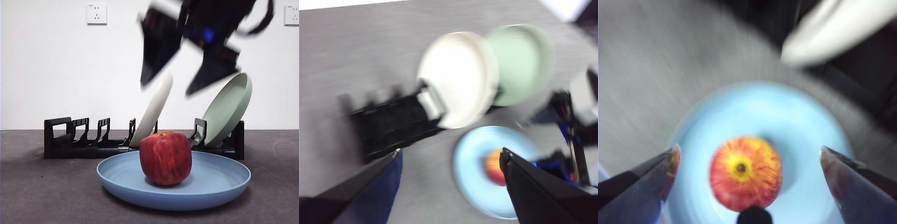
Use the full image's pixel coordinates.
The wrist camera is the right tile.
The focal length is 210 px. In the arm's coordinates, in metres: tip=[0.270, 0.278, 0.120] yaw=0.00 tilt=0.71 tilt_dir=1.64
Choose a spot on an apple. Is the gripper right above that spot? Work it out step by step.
Apple: at (745, 173)
Spot straight below the gripper: (753, 159)
Error right in the image ≈ -0.007 m
Error up in the image ≈ -0.011 m
Image right, in the arm's axes = (cos(yaw), sin(yaw)) = (cos(0.00), sin(0.00)) = (1.000, 0.000)
Image up, in the arm's axes = (-sin(yaw), cos(yaw)) = (0.000, 1.000)
Move = error right × image right + error up × image up = -0.007 × (1.000, 0.000) + (-0.011) × (0.000, 1.000) = (-0.007, -0.011) m
Goal = tip + move = (0.270, 0.278) + (-0.007, -0.011) = (0.263, 0.267) m
Length of the move = √((-0.007)² + (-0.011)²) = 0.013 m
Lined up (within 0.02 m)? 0.013 < 0.02, so yes
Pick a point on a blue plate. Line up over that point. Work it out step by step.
Blue plate: at (794, 131)
Spot straight below the gripper: (753, 159)
Error right in the image ≈ 0.046 m
Error up in the image ≈ 0.041 m
Image right, in the arm's axes = (cos(yaw), sin(yaw)) = (cos(0.00), sin(0.00)) = (1.000, 0.000)
Image up, in the arm's axes = (-sin(yaw), cos(yaw)) = (0.000, 1.000)
Move = error right × image right + error up × image up = 0.046 × (1.000, 0.000) + 0.041 × (0.000, 1.000) = (0.046, 0.041) m
Goal = tip + move = (0.270, 0.278) + (0.046, 0.041) = (0.316, 0.319) m
Length of the move = √(0.046² + 0.041²) = 0.062 m
Lined up before moving (within 0.02 m)? 0.062 ≥ 0.02, so no
